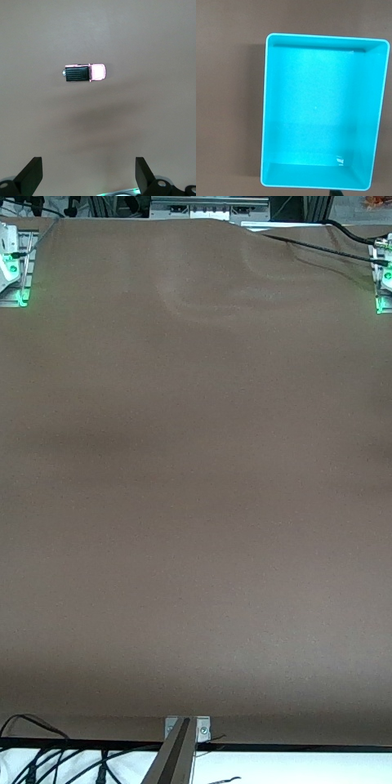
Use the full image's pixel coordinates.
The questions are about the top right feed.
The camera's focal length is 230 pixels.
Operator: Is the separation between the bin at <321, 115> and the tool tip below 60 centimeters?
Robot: yes
